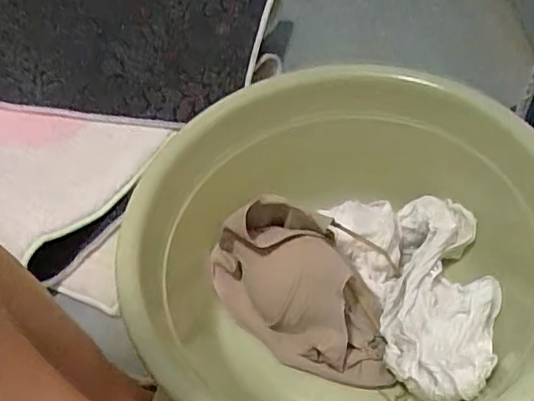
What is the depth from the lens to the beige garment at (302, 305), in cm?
60.4
